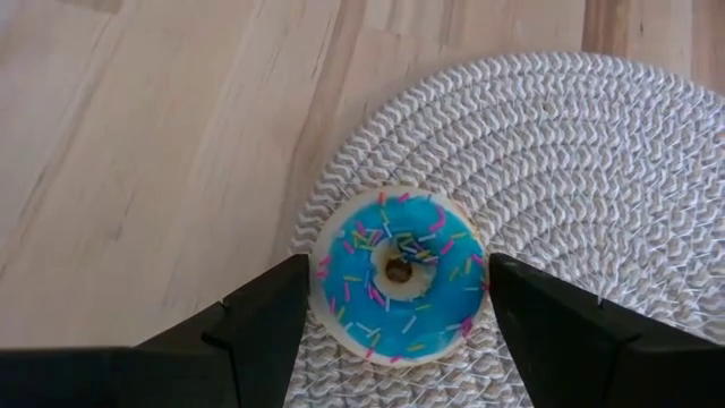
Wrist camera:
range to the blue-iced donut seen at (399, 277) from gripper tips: 1.3 cm
